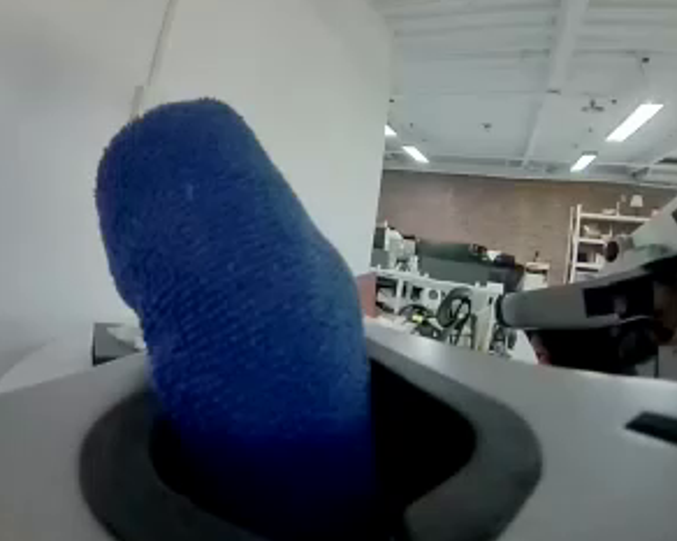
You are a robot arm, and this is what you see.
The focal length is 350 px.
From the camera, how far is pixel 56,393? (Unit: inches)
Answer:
2.7
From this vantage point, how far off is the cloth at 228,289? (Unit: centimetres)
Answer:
6.3
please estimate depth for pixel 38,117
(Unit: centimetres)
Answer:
50.6
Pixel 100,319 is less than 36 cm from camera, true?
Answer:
no
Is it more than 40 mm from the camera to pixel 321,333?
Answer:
yes
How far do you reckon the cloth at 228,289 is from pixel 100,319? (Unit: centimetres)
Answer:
93.8
